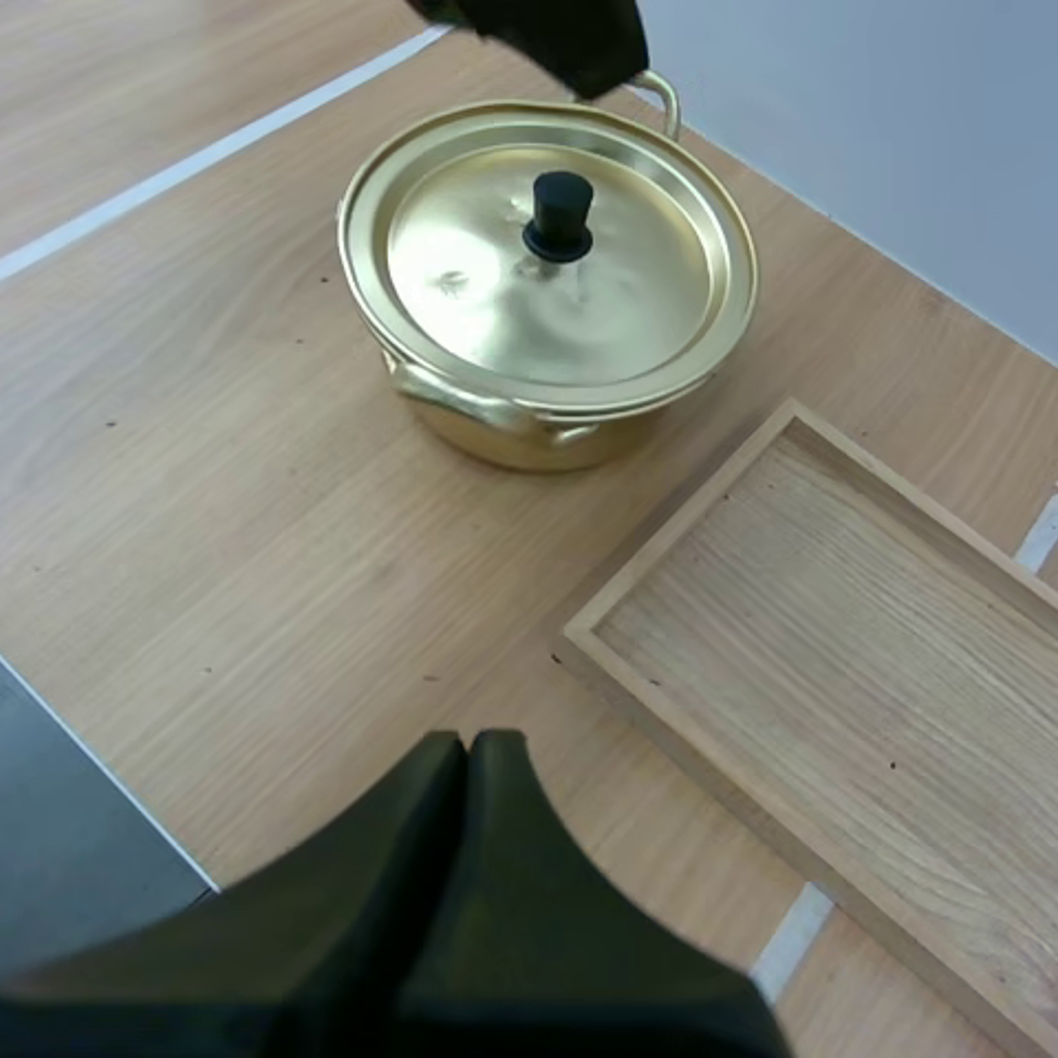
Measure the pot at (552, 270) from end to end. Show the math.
Physical size ~ 16.7 cm
Edges: (483, 105), (629, 447)
Size in pixels = sqrt((629 - 483)**2 + (447 - 105)**2) = 372 px
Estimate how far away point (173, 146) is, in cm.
44.7
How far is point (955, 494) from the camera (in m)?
0.404
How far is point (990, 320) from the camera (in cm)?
46.2
